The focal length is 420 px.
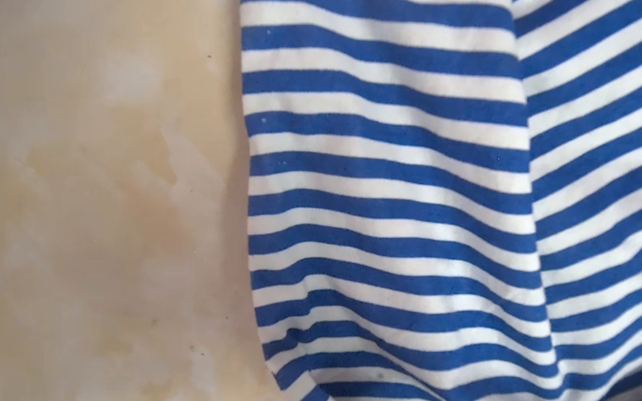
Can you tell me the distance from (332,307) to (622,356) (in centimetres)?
8.7

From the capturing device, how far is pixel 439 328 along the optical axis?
115 mm

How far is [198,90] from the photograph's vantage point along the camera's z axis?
115 mm

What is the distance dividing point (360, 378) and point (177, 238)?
66mm

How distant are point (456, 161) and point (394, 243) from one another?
0.026 metres

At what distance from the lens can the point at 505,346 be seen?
0.116 metres

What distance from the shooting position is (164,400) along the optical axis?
0.129m

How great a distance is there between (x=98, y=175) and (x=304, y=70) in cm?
6.3

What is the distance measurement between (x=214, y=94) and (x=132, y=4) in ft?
0.093

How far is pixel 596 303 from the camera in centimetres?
11.3

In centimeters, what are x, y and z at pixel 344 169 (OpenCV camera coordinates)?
(0.7, -0.7, 11.4)

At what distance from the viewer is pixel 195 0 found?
0.112 m

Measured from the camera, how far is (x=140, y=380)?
12.9 centimetres

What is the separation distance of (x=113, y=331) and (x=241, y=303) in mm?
40

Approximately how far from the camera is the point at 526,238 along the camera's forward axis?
109 mm

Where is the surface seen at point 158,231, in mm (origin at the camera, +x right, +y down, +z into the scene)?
(-46, 9, 122)

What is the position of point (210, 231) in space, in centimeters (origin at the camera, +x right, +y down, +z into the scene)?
(-3.1, 0.9, 12.0)

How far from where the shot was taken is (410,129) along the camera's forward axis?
0.364ft
